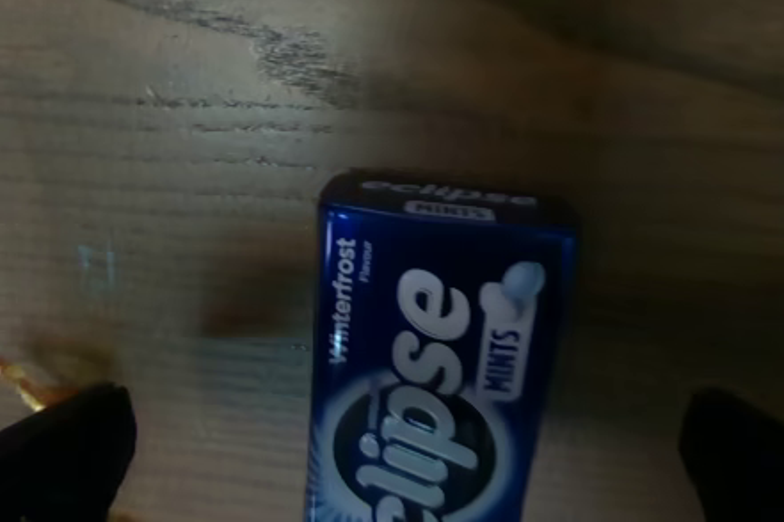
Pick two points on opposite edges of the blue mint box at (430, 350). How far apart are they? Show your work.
Real size: about 3.7 cm
Endpoints: (315, 345), (553, 357)
Size in pixels = sqrt((553 - 315)^2 + (357 - 345)^2) = 238 px
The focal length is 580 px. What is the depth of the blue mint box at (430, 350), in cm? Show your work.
Distance = focal length * real size / size in pixels = 580 * 3.7 / 238 = 9.0 cm
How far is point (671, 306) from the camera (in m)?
0.110
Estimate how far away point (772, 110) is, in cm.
10.0
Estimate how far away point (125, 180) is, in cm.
10.9
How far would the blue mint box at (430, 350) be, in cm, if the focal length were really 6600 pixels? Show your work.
Distance = focal length * real size / size in pixels = 6600 * 3.7 / 238 = 102.6 cm
